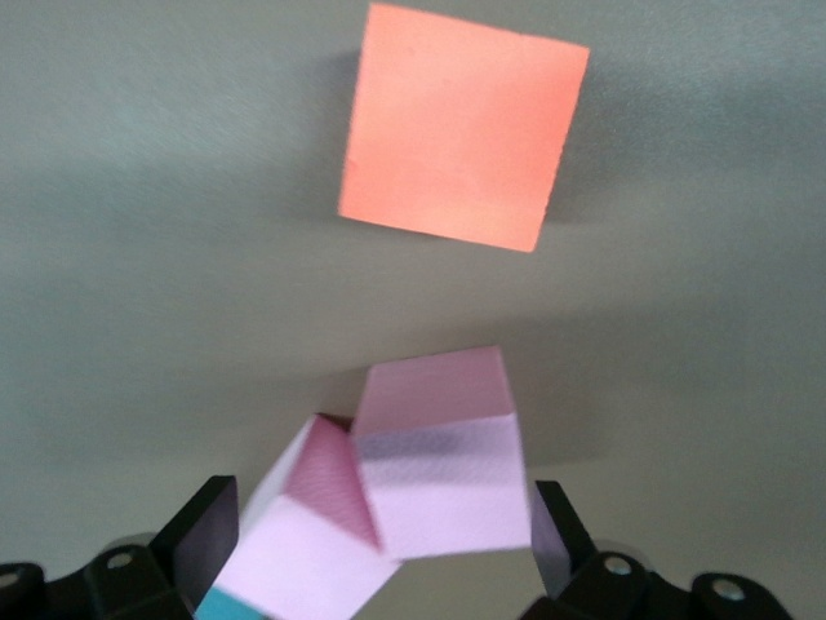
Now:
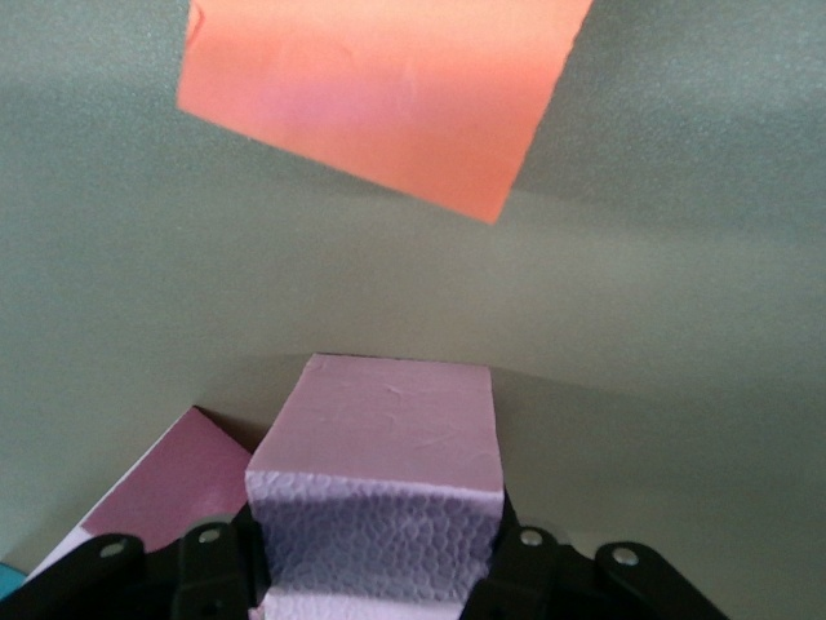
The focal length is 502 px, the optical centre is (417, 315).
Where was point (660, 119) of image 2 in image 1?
[619, 159]
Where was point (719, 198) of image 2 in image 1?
[669, 204]
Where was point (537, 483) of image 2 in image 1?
[578, 429]
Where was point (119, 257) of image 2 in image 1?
[252, 313]
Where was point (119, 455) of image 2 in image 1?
[259, 463]
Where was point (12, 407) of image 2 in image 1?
[175, 439]
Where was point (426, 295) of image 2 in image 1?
[478, 303]
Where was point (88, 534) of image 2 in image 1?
[284, 501]
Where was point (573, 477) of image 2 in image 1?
[604, 419]
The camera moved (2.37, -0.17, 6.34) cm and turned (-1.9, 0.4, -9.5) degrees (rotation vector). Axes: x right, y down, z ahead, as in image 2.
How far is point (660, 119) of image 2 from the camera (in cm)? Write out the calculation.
In image 1: (619, 159)
Lens distortion: small
With the camera's turn undone = (619, 159) rotated by (1.9, -0.4, 9.5) degrees = (641, 177)
Disparity in y = 177 - 119 = 58 px
Pixels from centre = 177 - 315 = -138 px
Depth = (focal length × move down - pixels from centre × move ahead) / disparity = (502 × (-0.17) - (-138) × 6.34) / 58 = (-85.34 - (-874.92)) / 58 = 789.58 / 58 = 13.6 cm
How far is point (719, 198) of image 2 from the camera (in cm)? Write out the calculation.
In image 1: (669, 204)
Lens distortion: small
With the camera's turn undone = (669, 204) rotated by (1.9, -0.4, 9.5) degrees = (683, 230)
Disparity in x = 683 - 719 = -36 px
Pixels from centre = 683 - 417 = 266 px
Depth = (focal length × move right - pixels from centre × move ahead) / disparity = (502 × 2.37 - 266 × 6.34) / (-36) = (1189.74 - 1686.44) / (-36) = -496.7 / (-36) = 13.8 cm
